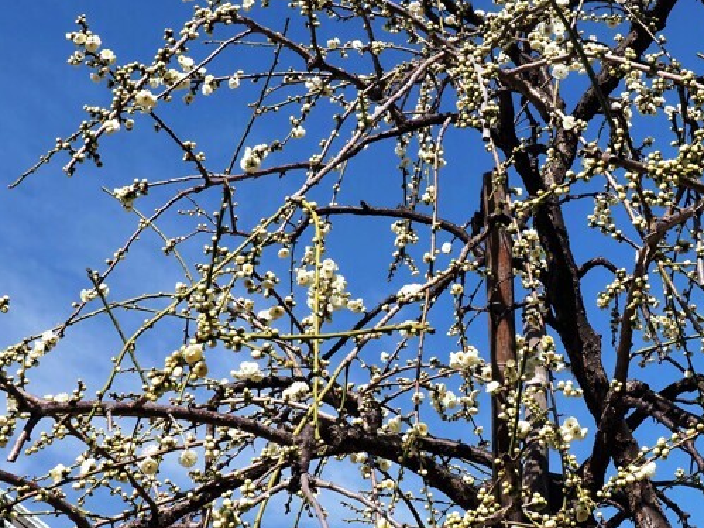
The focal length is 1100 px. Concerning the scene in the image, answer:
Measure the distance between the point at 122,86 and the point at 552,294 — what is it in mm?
1625

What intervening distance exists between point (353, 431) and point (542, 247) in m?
0.87

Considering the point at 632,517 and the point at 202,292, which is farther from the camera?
the point at 632,517

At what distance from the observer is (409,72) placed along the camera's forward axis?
10.3 feet

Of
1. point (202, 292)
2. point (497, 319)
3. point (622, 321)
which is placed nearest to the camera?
point (202, 292)

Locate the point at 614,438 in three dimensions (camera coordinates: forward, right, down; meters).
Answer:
(3.21, 0.78, 0.52)

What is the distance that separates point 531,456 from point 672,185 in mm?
1023

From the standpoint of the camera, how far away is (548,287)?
3.56 meters

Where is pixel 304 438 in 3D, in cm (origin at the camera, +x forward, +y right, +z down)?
(262, -11, 41)

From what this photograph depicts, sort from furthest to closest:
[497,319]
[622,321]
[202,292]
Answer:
[497,319] > [622,321] > [202,292]

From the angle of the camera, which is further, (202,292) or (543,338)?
(543,338)

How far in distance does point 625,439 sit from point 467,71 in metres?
1.23

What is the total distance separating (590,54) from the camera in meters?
2.76

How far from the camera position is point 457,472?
11.2 feet

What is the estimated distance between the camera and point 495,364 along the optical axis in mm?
3216

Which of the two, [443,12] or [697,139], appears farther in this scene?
[443,12]

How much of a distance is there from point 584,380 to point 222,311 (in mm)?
1522

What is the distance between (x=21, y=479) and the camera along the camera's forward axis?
259cm

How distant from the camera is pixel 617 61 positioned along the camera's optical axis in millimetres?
2645

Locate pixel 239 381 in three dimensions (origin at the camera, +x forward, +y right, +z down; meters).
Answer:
(2.79, -0.28, 0.30)

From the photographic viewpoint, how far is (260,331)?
2.43 meters

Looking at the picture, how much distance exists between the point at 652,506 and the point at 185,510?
134 centimetres

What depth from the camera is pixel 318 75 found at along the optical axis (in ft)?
12.1
